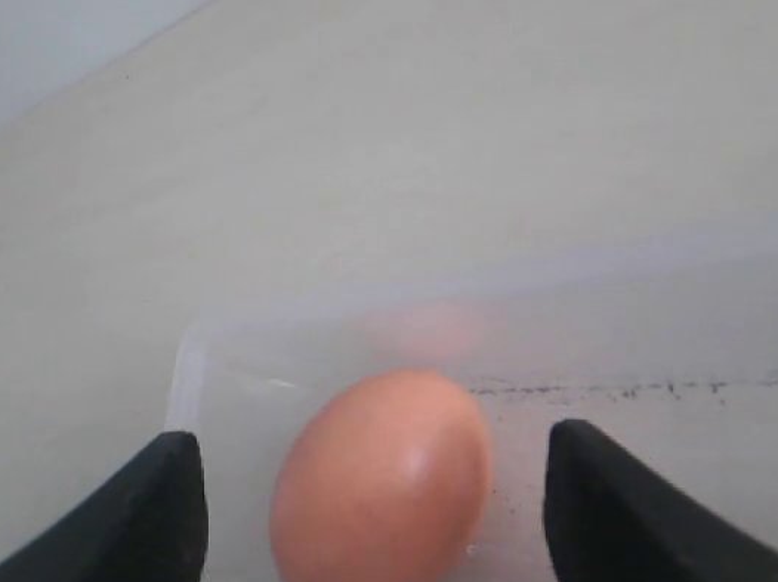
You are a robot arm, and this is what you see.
Would the hand remain short of the single brown egg at pixel [380, 491] following a 0.79 cm forward move along its axis?
1: No
2: Yes
2
up/down in my cam frame to face the single brown egg at pixel [380, 491]
1: up
2: down
2
